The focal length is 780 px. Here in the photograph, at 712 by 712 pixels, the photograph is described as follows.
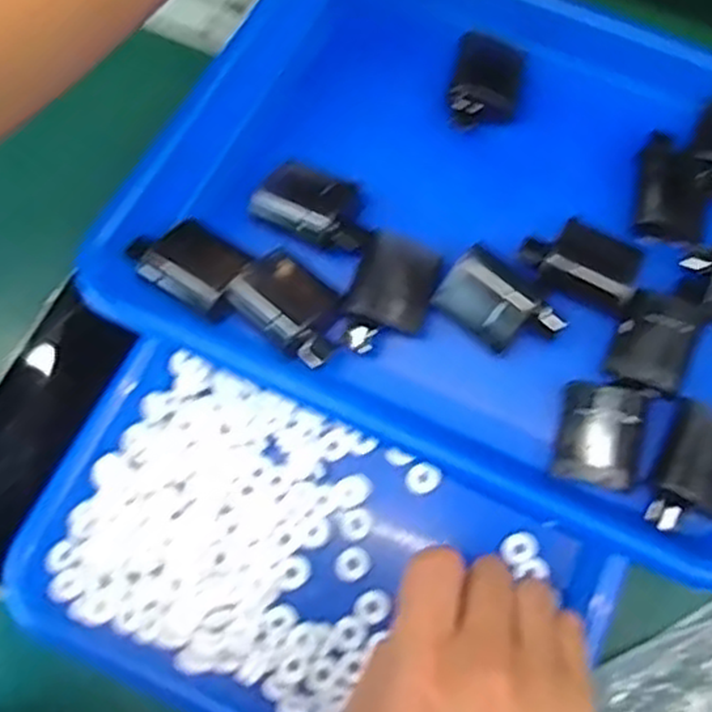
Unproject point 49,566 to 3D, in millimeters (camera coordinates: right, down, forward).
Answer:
(-128, 87, 394)

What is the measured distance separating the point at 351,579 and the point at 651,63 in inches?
11.80

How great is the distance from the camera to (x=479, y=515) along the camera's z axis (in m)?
0.378

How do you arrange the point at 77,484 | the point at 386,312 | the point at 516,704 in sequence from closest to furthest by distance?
the point at 516,704, the point at 386,312, the point at 77,484

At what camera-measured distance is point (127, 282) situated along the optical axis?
1.263ft

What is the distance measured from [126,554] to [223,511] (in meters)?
0.044

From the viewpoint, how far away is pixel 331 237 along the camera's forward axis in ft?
1.218

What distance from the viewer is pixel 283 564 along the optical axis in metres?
0.386

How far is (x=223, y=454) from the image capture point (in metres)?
0.401

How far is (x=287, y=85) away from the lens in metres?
0.420

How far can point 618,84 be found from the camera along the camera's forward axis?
388mm

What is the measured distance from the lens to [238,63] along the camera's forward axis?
1.334ft

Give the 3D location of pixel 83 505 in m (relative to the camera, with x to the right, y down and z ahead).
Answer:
(-0.117, 0.063, 0.398)

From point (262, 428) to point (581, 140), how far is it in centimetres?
21.6

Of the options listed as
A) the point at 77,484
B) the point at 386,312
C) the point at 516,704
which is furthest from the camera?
the point at 77,484

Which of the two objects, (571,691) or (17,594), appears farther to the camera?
(17,594)

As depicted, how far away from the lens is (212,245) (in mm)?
398

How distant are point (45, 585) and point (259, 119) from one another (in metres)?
0.237

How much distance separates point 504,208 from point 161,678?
0.846 ft

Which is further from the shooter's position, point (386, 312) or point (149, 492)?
point (149, 492)

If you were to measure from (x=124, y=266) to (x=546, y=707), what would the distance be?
257 mm

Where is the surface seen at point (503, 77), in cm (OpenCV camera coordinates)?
(7.6, -14.5, 38.7)
